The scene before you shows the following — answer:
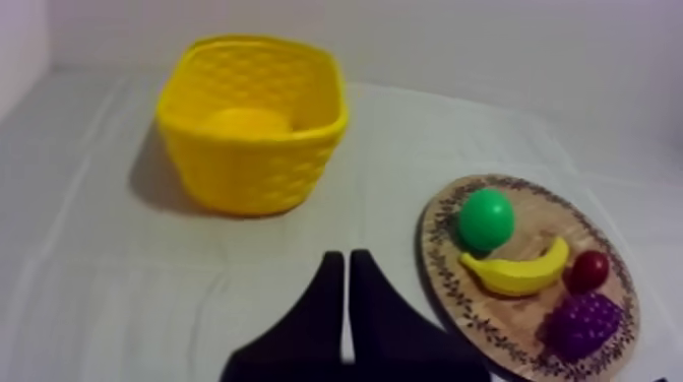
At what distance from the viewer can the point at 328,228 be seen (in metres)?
0.429

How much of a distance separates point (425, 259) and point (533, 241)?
6.80 inches

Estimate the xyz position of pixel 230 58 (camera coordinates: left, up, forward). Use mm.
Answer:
(148, 181, 488)

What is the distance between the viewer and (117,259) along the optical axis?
0.344 meters

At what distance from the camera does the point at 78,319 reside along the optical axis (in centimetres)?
28.5

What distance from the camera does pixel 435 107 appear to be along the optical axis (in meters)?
0.695

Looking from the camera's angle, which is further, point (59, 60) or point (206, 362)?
point (59, 60)

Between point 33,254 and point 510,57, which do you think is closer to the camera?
point 33,254

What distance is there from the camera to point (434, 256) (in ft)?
1.325

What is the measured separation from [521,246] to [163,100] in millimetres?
441

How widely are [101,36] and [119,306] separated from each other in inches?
20.61

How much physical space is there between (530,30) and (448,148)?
315 millimetres

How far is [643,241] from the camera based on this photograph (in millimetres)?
504

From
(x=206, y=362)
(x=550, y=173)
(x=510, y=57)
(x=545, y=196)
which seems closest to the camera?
(x=206, y=362)

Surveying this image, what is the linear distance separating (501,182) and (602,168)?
32.1 centimetres

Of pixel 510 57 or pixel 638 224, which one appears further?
pixel 510 57

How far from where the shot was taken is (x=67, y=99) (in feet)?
1.727

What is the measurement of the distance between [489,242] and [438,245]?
2.28 inches

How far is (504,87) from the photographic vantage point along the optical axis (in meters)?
0.721

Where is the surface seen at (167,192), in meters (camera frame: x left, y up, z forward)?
(0.201, 0.002, 0.423)

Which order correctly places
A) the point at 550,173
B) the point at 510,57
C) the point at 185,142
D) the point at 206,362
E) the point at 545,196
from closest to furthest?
the point at 206,362 → the point at 185,142 → the point at 545,196 → the point at 550,173 → the point at 510,57

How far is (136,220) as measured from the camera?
38.4cm

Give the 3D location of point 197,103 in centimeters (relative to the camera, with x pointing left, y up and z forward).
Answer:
(18.7, 11.9, 48.1)
